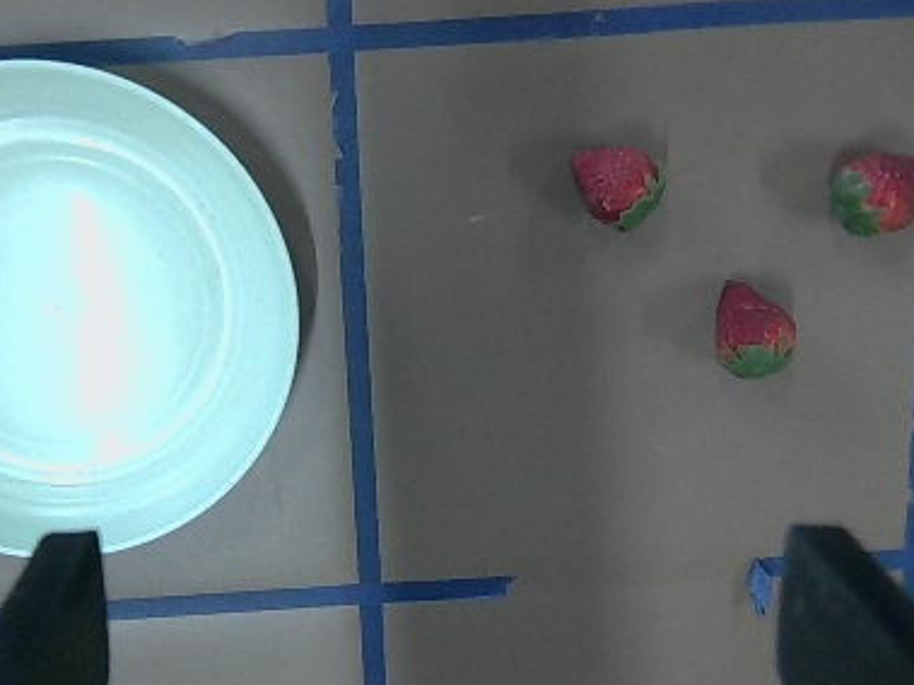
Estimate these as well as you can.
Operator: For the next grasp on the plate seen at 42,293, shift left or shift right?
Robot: The side of the gripper that the plate seen at 42,293 is on is the left.
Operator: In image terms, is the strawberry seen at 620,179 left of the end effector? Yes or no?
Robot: no
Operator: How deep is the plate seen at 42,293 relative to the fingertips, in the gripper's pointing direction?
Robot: The approach depth from the fingertips to the plate seen at 42,293 is about 28.9 cm.
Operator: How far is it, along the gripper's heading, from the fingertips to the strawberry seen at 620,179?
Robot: Measured along the approach axis, the fingertips are short of the strawberry seen at 620,179 by 28.1 cm.
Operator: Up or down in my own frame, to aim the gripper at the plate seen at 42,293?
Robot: In the tool frame, the vertical direction toward the plate seen at 42,293 is down.
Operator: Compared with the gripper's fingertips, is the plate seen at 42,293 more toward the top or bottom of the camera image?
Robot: The plate seen at 42,293 is closer to the top edge than the gripper's fingertips.
